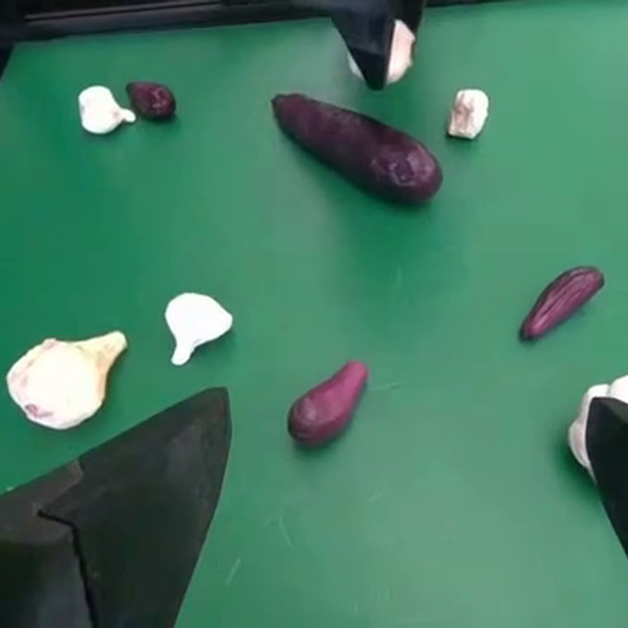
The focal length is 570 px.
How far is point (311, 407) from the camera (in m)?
0.280
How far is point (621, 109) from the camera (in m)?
0.450
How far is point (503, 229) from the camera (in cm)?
37.7
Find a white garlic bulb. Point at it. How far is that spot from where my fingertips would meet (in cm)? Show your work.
Where the fingertips would meet: at (417, 413), depth ~ 10.9 cm
White garlic bulb: at (470, 105), depth ~ 41.5 cm
Ahead = object depth - fingertip depth = 41.5 - 10.9 = 30.6 cm
Right of the fingertips ~ 6.9 cm
Down from the fingertips ~ -17.4 cm
Total distance = sqrt(ahead**2 + right**2 + down**2) = sqrt(30.6**2 + 6.9**2 + (-17.4)**2) = 35.9 cm
